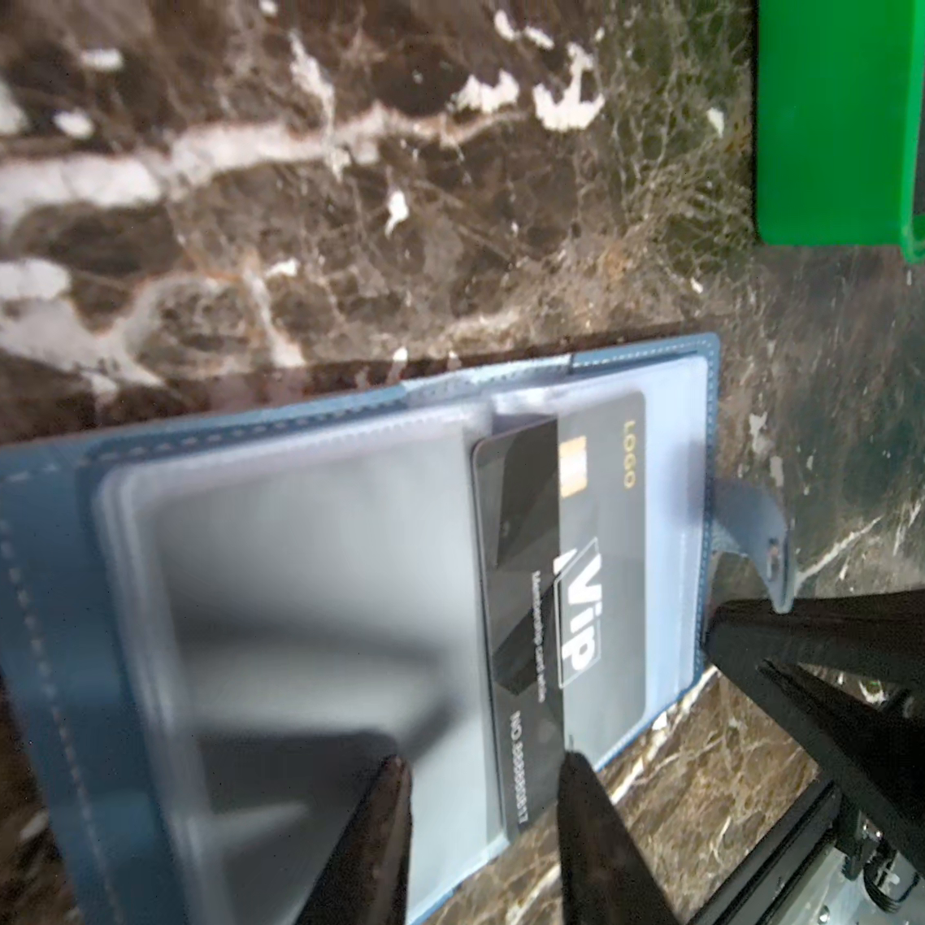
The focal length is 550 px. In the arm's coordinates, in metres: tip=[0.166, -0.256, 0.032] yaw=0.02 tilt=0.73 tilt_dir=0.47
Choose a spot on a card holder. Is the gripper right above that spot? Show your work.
Card holder: pixel (44, 608)
Spot straight below the gripper: (435, 752)
Offset right in the image ≈ -0.053 m
Offset up in the image ≈ 0.040 m
Image right, in the arm's axes = (cos(yaw), sin(yaw)) = (cos(0.02), sin(0.02)) = (1.000, 0.020)
Image up, in the arm's axes = (-sin(yaw), cos(yaw)) = (-0.020, 1.000)
Move = offset right × image right + offset up × image up = -0.053 × (1.000, 0.020) + 0.040 × (-0.020, 1.000) = (-0.054, 0.039) m
New position = tip + move = (0.166, -0.256) + (-0.054, 0.039) = (0.112, -0.217) m
Distance to move = √((-0.054)² + 0.039²) = 0.067 m
Lined up (within 0.02 m)? 0.067 ≥ 0.02, so no
